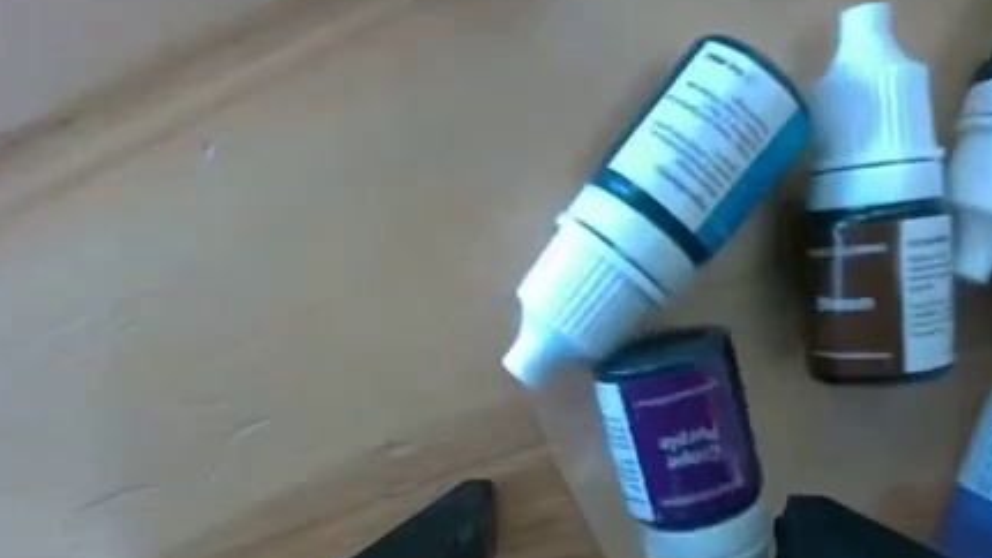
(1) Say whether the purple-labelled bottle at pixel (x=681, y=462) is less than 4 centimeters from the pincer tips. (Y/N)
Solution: Y.
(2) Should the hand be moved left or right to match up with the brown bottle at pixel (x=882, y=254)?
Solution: right
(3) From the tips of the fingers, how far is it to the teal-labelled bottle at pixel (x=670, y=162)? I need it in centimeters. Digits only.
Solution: 5.0
